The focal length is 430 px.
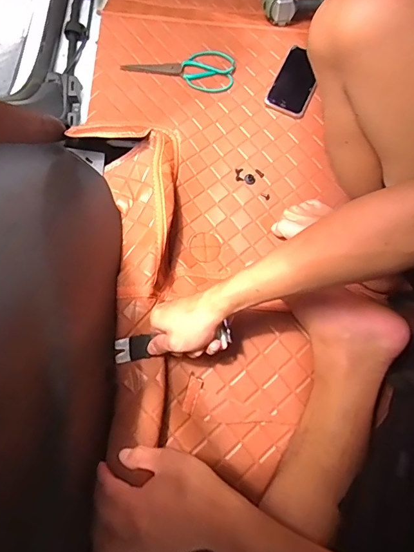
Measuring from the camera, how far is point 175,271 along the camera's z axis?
695mm

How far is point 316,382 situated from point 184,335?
187mm

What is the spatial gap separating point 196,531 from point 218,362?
21.8 centimetres

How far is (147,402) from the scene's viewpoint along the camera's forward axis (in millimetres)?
581

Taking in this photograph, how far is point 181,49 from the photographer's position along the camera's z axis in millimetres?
788

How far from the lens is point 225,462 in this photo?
61.1 centimetres

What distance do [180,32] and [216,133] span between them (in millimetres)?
242

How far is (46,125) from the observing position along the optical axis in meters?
0.604

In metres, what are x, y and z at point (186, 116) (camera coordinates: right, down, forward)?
(-0.041, -0.304, 0.759)

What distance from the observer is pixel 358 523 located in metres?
0.517

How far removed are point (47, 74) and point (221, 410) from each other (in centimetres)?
69.1

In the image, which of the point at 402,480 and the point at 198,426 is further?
the point at 198,426

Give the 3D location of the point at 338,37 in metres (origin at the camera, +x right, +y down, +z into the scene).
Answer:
(0.122, -0.223, 0.371)

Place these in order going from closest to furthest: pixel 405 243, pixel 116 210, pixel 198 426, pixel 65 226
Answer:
pixel 405 243 → pixel 65 226 → pixel 198 426 → pixel 116 210

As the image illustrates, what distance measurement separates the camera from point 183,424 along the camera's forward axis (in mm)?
606

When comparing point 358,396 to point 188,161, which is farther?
point 188,161

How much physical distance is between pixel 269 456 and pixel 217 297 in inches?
9.54

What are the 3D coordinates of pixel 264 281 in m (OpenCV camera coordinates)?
(0.063, 0.001, 0.495)

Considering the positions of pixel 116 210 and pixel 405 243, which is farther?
pixel 116 210

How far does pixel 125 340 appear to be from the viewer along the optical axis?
1.980ft

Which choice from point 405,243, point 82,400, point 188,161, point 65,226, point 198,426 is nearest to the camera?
point 405,243

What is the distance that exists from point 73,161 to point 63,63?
29.9 centimetres

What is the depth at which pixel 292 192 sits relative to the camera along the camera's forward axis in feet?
2.487
